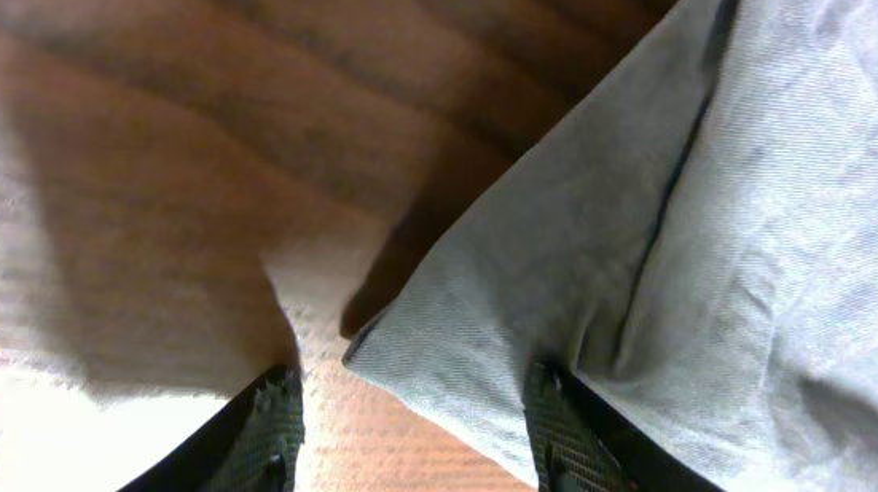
Query: how far the grey cloth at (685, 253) from gripper fingers
[cm] Roughly is fine. Digits only.
Result: 6
